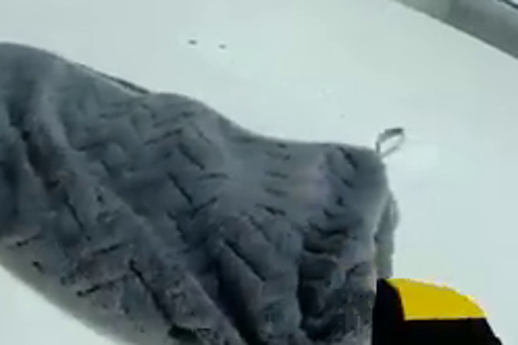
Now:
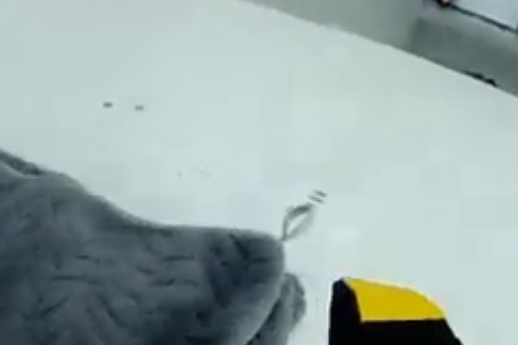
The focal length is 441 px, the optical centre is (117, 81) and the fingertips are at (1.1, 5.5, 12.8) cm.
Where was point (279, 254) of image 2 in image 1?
[382, 167]
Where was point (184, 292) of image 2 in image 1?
[316, 190]
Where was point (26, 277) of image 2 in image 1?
[170, 180]
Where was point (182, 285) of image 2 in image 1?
[313, 185]
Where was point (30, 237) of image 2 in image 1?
[160, 147]
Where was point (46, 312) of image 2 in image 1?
[198, 210]
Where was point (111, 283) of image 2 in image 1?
[252, 184]
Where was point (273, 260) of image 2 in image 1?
[379, 171]
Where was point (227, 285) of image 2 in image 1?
[343, 190]
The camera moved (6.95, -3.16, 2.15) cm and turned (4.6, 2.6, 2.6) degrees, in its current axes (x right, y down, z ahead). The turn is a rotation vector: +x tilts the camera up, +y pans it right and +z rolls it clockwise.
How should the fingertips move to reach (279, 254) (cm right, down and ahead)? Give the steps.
In image 1: (382, 167)
Lens distortion: too large to triangulate
Estimated depth ~ 22.3 cm
Right of the camera ~ 9.2 cm
Down from the camera ~ 9.8 cm
From the fingertips = (right, down, depth) - fingertips = (9.2, 9.8, 22.3) - (1.1, 5.5, 12.8) = (8.1, 4.3, 9.5) cm
Is that point where the fingertips would close? no
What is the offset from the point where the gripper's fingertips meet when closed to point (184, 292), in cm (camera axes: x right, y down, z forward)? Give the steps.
In image 1: (316, 190)
Lens distortion: too large to triangulate
Estimated depth ~ 20.5 cm
Right of the camera ~ 3.4 cm
Down from the camera ~ 10.8 cm
From the fingertips = (right, down, depth) - fingertips = (3.4, 10.8, 20.5) - (1.1, 5.5, 12.8) = (2.3, 5.3, 7.7) cm
Is that point where the fingertips would close? no
